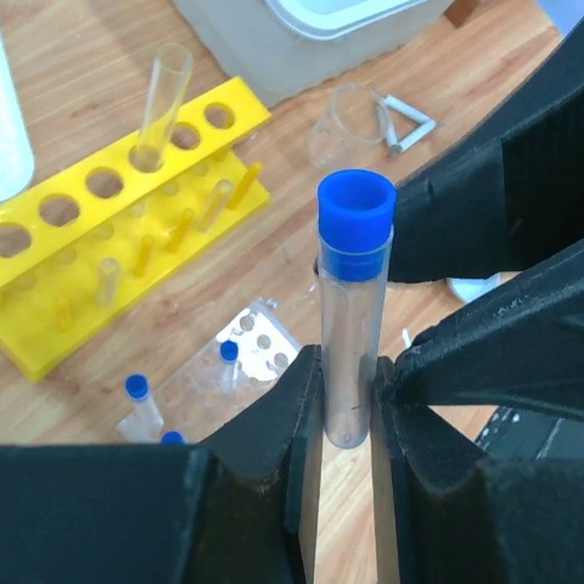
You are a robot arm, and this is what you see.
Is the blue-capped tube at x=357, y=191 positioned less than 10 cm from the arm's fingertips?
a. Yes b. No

a

